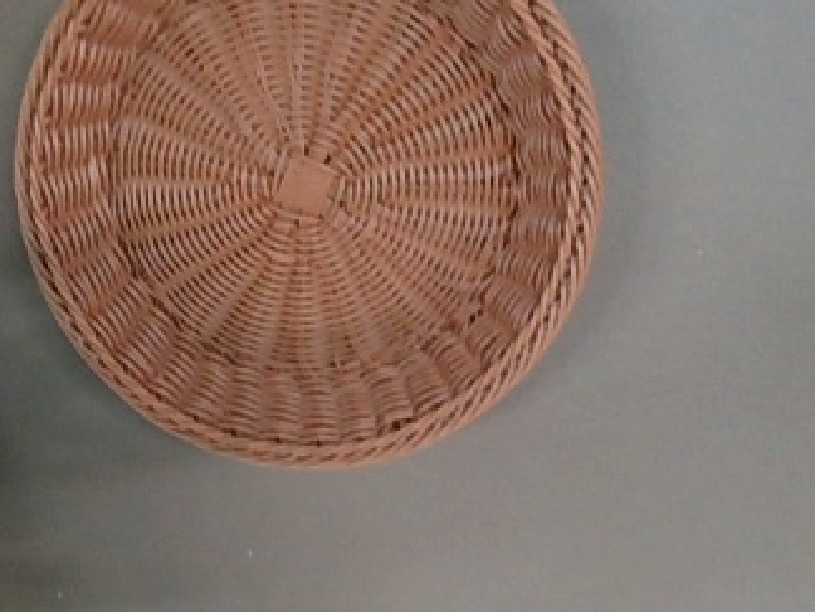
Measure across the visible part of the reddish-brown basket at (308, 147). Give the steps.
True size ≈ 29.2 cm
Edge pixels: (16, 167), (599, 167)
Size in pixels = 599 − 16 = 583 px
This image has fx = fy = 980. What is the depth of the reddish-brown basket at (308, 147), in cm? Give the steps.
Depth = focal length × true size ÷ size in pixels = 980 × 29.2 ÷ 583 = 49.1 cm
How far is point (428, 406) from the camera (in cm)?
52.9
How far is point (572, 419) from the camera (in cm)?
57.2
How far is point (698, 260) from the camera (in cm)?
53.1
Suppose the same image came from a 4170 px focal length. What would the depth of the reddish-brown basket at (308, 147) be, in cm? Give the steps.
Depth = focal length × true size ÷ size in pixels = 4170 × 29.2 ÷ 583 = 208.9 cm
